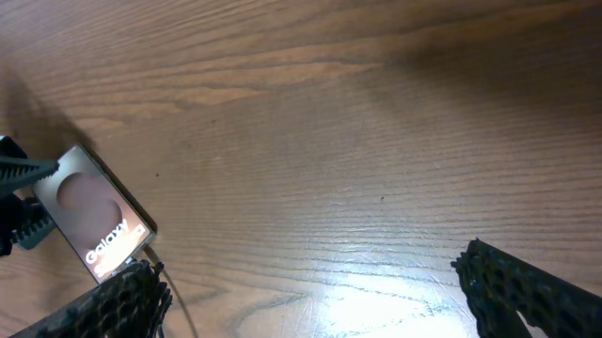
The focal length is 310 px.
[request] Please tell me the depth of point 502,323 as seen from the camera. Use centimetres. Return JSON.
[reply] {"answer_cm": 6.7}
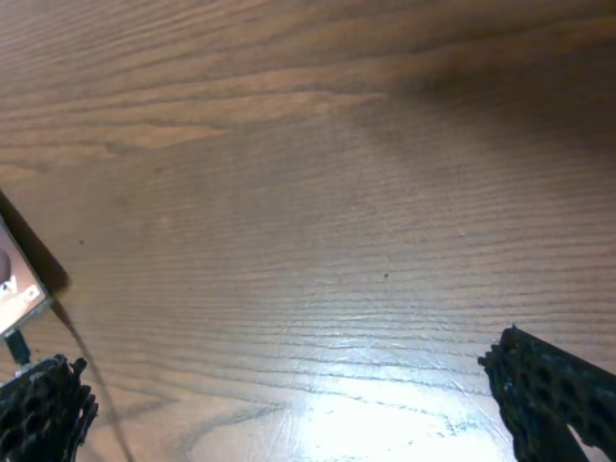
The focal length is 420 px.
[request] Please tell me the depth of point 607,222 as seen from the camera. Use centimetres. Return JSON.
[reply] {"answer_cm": 20.7}
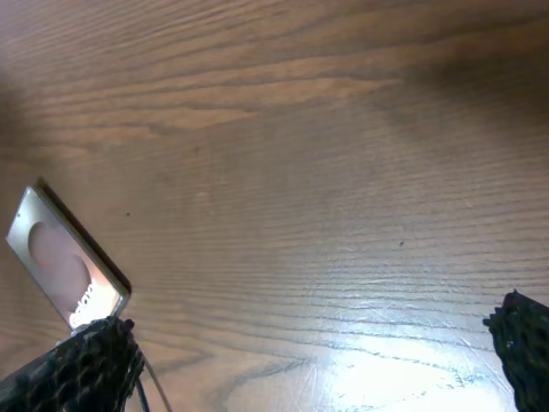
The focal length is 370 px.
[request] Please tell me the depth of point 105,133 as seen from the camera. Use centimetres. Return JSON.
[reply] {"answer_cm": 34.3}
